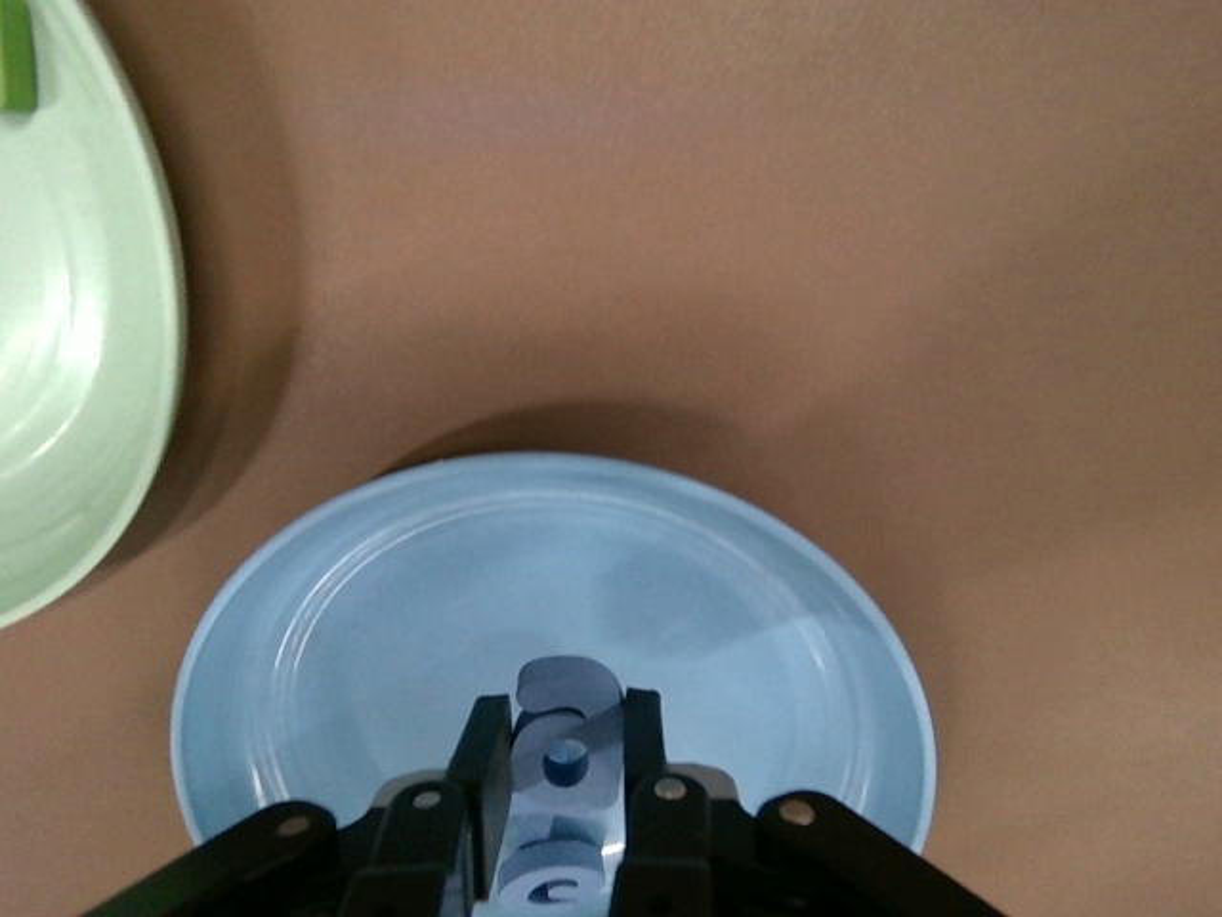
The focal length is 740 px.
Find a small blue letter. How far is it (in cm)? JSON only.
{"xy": [566, 761], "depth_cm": 15.6}
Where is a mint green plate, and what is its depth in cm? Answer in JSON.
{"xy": [79, 423], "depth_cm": 17.4}
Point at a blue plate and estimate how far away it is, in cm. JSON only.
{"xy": [736, 595], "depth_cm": 19.1}
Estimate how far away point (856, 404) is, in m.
0.179
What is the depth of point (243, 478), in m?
0.190
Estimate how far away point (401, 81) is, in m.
0.158
